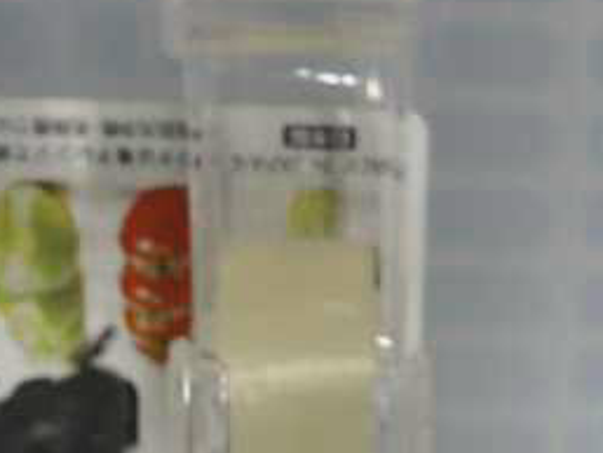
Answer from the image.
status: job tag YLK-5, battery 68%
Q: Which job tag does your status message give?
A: Job tag YLK-5
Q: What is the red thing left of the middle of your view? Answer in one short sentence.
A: It is a printed picture of something red with slice-like bands, possibly a cut tomato.
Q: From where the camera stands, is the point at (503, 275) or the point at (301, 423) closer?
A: The point at (301, 423)
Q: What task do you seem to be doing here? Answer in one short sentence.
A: You may be handling or inspecting a packaged item, but this blurry view doesn't make the task clear.
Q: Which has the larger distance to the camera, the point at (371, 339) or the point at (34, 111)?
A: The point at (34, 111)
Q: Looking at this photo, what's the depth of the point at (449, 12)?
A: Roughly 190 millimeters
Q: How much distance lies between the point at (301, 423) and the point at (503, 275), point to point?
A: Roughly 52 millimeters
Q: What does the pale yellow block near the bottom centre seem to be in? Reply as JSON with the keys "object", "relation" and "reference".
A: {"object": "pale yellow block", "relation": "in", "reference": "clear plastic piece"}
